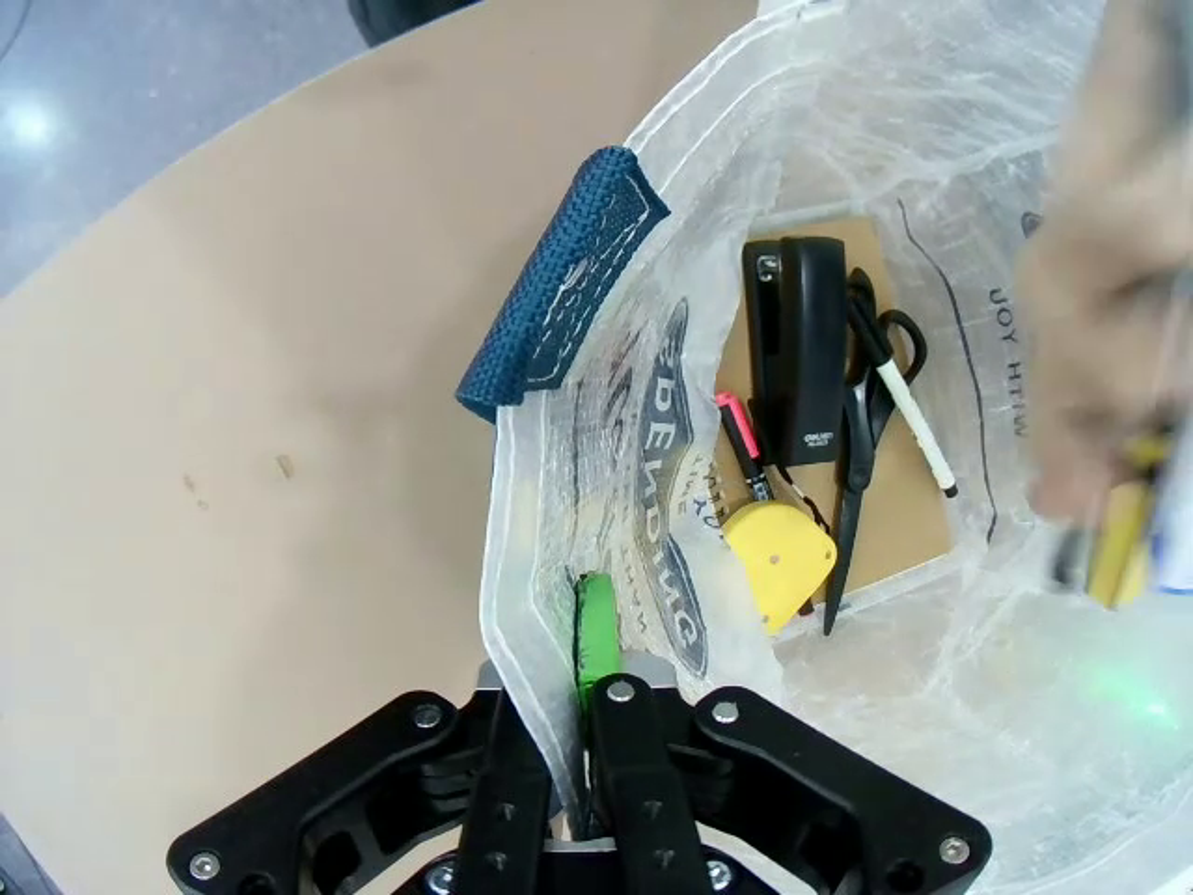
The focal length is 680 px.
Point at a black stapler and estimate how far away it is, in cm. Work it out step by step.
Position in the image: (796, 312)
Endpoints: (792, 237), (804, 463)
Span in the image = sqrt((804 - 792)^2 + (463 - 237)^2) = 226 px
Physical span: about 10.7 cm
Distance from the camera = focal length * physical span / span in the image = 680 * 10.7 / 226 = 32.2 cm
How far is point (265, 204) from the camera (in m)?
0.320
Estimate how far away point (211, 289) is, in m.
0.319
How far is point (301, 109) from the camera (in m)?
0.319
